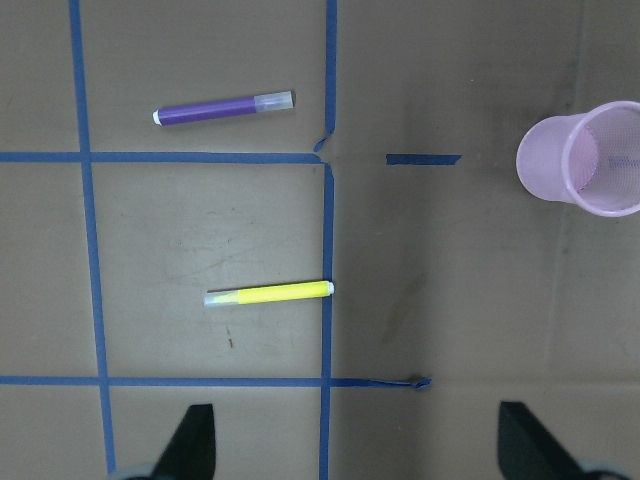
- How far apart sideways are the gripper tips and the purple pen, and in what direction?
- left by 3.9 inches
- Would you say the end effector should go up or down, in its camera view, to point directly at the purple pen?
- up
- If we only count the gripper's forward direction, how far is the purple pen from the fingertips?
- 11.7 inches
